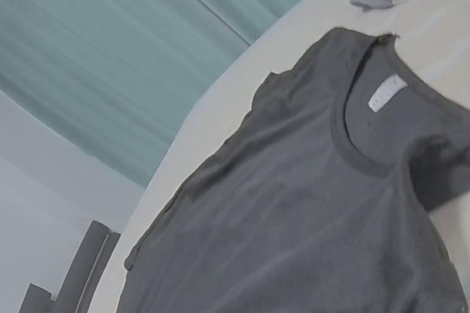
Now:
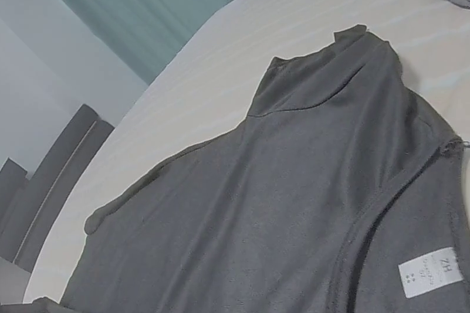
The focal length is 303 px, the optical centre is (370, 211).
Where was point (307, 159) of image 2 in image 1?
[282, 158]
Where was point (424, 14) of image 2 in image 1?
[357, 26]
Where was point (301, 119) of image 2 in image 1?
[273, 135]
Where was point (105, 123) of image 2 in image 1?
[116, 234]
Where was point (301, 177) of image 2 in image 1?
[280, 173]
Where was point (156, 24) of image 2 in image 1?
[143, 131]
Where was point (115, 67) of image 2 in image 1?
[115, 180]
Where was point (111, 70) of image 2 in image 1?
[111, 184]
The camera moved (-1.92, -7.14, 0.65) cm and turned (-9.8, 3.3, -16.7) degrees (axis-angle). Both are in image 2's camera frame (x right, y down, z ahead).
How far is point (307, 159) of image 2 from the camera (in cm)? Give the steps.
In image 1: (282, 158)
Lens distortion: small
Without the rotation = (282, 158) rotated by (9.8, -3.3, 16.7) degrees = (286, 74)
Disparity in y = 74 - 159 = -85 px
Pixels from centre = 74 - 211 = -137 px
Depth = (focal length × move down - pixels from centre × move ahead) / disparity = (303 × (-7.14) - (-137) × 0.65) / (-85) = (-2163.42 - (-89.05)) / (-85) = -2074.37 / (-85) = 24.4 cm
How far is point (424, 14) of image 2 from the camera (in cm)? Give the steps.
In image 1: (357, 26)
Lens distortion: too large to triangulate
Depth ≈ 31.0 cm
